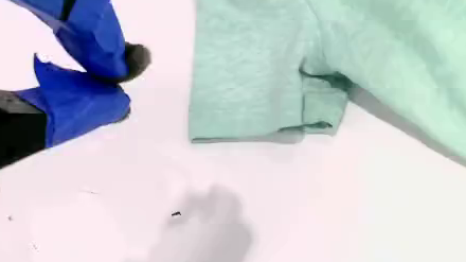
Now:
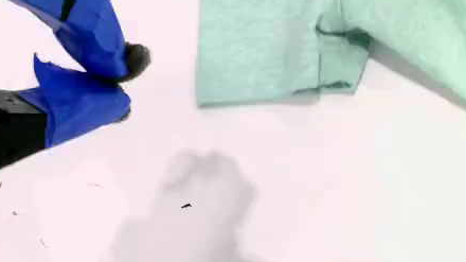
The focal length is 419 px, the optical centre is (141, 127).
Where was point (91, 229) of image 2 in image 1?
[83, 234]
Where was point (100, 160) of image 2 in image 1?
[96, 168]
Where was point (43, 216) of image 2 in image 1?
[38, 221]
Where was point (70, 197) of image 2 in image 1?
[65, 203]
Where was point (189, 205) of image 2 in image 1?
[179, 213]
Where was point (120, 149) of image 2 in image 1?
[116, 157]
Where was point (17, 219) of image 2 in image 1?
[11, 223]
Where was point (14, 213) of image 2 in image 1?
[9, 218]
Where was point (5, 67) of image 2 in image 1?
[13, 77]
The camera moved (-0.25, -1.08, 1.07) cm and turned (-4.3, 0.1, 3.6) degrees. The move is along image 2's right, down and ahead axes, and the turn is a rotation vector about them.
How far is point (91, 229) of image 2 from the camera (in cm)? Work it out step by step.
Same point in image 1: (83, 234)
Lens distortion: small
Corrected for the turn = (83, 234) rotated by (4.3, -0.1, -3.6) degrees = (89, 204)
Disparity in y = 204 - 229 = -25 px
Pixels from centre = 204 - 127 = 77 px
Depth = (focal length * move down - pixels from centre * move ahead) / disparity = (419 * (-1.08) - 77 * 1.07) / (-25) = (-452.52 - 82.39) / (-25) = -534.91 / (-25) = 21.4 cm
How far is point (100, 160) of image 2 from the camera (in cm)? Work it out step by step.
Same point in image 1: (96, 168)
Lens distortion: small
Corrected for the turn = (96, 168) rotated by (4.3, -0.1, -3.6) degrees = (97, 139)
Disparity in y = 139 - 160 = -21 px
Pixels from centre = 139 - 127 = 12 px
Depth = (focal length * move down - pixels from centre * move ahead) / disparity = (419 * (-1.08) - 12 * 1.07) / (-21) = (-452.52 - 12.84) / (-21) = -465.36 / (-21) = 22.2 cm
